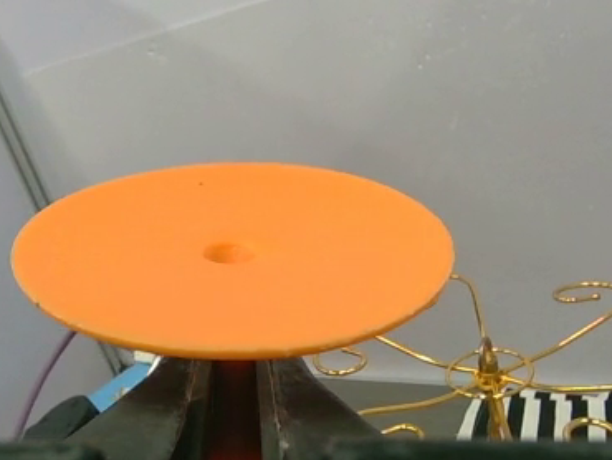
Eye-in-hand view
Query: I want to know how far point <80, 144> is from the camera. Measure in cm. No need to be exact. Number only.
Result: 110
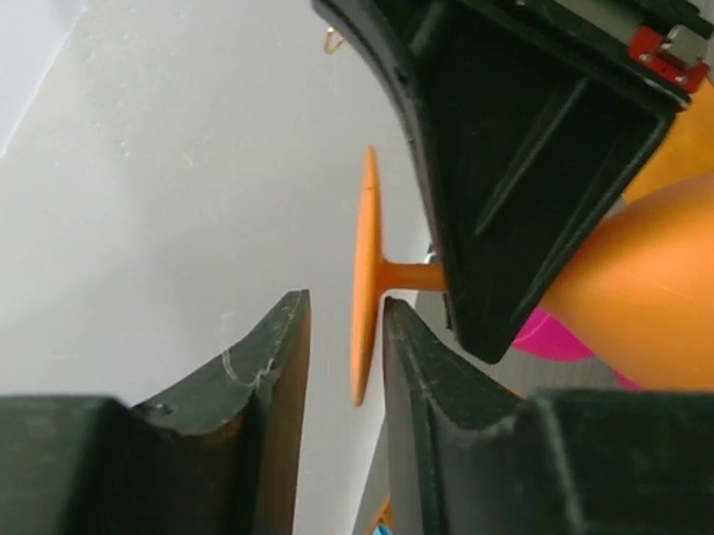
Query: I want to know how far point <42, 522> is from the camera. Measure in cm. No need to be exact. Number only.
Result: 3
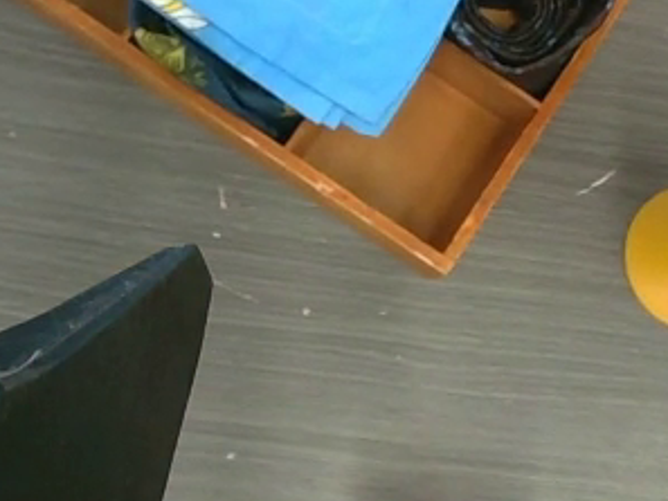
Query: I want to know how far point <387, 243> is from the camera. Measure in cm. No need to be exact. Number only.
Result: 40
